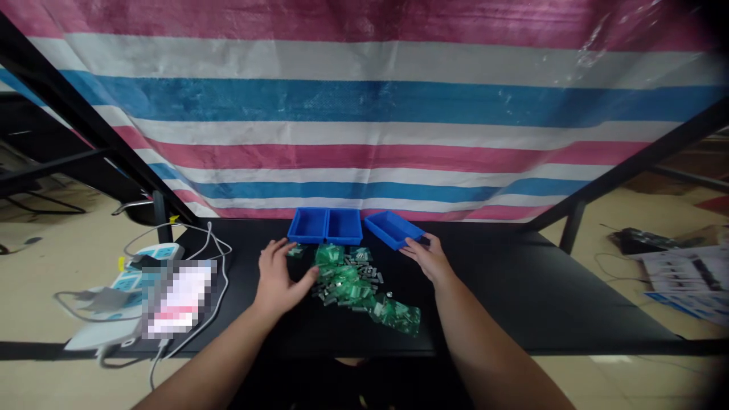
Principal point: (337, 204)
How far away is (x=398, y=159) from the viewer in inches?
16.54

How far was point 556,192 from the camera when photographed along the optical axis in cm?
56.7

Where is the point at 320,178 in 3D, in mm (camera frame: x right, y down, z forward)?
(-42, -87, 448)

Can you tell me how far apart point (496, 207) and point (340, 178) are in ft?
1.873

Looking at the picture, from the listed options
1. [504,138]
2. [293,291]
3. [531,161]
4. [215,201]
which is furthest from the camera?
[215,201]

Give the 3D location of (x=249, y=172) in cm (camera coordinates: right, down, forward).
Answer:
(-21.1, -10.1, 42.5)

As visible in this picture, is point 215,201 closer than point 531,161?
No

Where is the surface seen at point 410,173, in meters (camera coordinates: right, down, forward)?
(0.181, -0.103, 0.442)

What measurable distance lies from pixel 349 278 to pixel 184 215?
53.7 cm

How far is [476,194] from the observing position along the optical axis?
502 millimetres

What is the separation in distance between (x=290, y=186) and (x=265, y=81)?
0.276 m

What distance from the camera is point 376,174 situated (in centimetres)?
45.3

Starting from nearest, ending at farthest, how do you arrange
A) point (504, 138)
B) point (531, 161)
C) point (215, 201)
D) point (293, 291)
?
point (293, 291) < point (504, 138) < point (531, 161) < point (215, 201)

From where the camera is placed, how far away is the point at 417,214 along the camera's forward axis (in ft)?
2.012

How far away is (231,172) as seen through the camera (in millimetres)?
423

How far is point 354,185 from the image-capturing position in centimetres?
47.6

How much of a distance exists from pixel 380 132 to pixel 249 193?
0.385 meters

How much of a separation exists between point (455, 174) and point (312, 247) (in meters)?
0.441

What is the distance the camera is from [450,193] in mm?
476

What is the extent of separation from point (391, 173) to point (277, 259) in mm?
362

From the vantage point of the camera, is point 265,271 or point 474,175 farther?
point 474,175

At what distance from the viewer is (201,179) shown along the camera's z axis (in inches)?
17.46

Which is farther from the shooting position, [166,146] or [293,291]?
[166,146]
